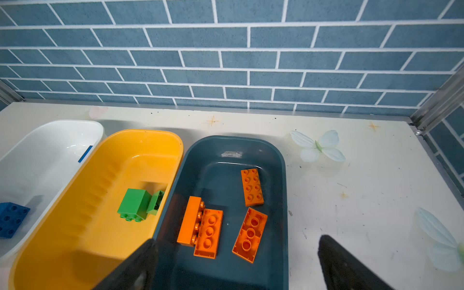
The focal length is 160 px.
1. If the left and right halves of the photo were swapped, would the green brick at pixel (136, 200) end up in the left half?
[a] no
[b] yes
[a] no
2. After rotating the image 360 degrees, does the green brick at pixel (136, 200) appear to the left of the orange brick at pixel (249, 239)?
[a] no
[b] yes
[b] yes
3. If the camera pans left, will the yellow tub at pixel (81, 241) drift toward the middle of the frame?
[a] no
[b] yes
[b] yes
